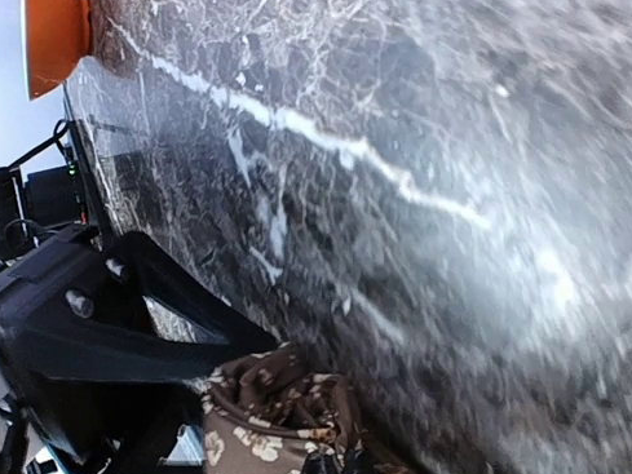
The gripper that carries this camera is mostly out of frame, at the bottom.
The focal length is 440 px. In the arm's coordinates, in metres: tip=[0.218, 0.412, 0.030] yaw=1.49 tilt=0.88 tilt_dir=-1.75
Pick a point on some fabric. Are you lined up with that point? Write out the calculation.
Fabric: pixel (274, 411)
Going straight down, the gripper lands at: (393, 433)
Gap right in the picture ≈ -0.021 m
Gap up in the picture ≈ 0.005 m
Picture right, in the arm's axes = (cos(yaw), sin(yaw)) = (cos(1.49), sin(1.49)) = (0.081, 0.997)
Picture up, in the arm's axes = (-sin(yaw), cos(yaw)) = (-0.997, 0.081)
Move = gap right × picture right + gap up × picture up = -0.021 × (0.081, 0.997) + 0.005 × (-0.997, 0.081) = (-0.007, -0.021) m
Target = tip + move = (0.218, 0.412) + (-0.007, -0.021) = (0.211, 0.391) m
Length of the move = √((-0.007)² + (-0.021)²) = 0.022 m
Lined up (within 0.02 m)? 0.022 ≥ 0.02, so no
